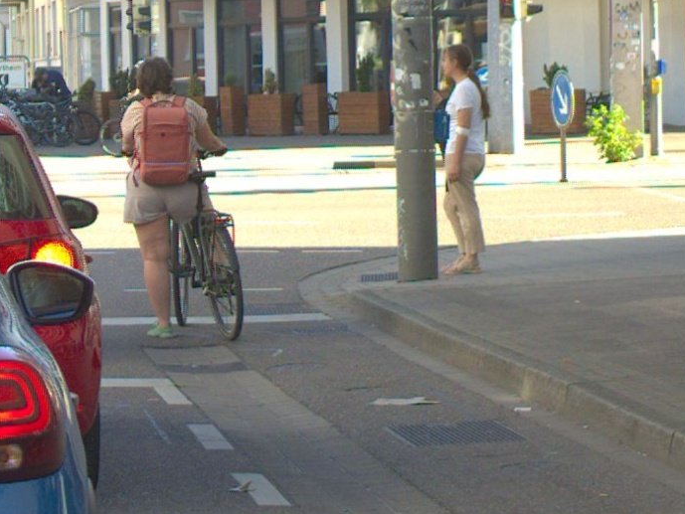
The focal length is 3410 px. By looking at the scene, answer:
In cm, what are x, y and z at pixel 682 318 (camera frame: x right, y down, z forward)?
(185, 33, 1881)

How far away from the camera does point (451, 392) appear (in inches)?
658

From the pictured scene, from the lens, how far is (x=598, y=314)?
19.1m

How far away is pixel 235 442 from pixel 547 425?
1.41 meters

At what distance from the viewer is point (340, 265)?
2641 cm

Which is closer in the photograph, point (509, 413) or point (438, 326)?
point (509, 413)

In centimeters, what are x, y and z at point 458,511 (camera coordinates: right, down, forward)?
(42, 91, 1243)

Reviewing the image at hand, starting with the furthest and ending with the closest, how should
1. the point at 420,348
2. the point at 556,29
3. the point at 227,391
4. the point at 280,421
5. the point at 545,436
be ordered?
the point at 556,29 > the point at 420,348 > the point at 227,391 > the point at 280,421 > the point at 545,436

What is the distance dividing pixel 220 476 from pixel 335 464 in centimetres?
88

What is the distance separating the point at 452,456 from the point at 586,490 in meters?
1.36

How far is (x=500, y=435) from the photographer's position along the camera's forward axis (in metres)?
14.8

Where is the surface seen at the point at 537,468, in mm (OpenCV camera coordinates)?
(758, 822, 13474)

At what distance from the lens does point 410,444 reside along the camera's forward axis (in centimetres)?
1454

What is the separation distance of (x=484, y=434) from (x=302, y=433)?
2.96 feet

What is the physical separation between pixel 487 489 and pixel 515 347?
4802 millimetres

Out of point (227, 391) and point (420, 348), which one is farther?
point (420, 348)

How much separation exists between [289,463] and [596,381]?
2014mm

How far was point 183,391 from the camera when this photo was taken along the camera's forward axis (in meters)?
17.1

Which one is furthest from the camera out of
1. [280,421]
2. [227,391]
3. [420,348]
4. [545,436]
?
[420,348]

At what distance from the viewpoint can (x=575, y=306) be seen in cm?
1989

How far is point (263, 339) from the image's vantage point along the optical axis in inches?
799

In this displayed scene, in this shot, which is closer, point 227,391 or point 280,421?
point 280,421

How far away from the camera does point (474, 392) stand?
1670 centimetres
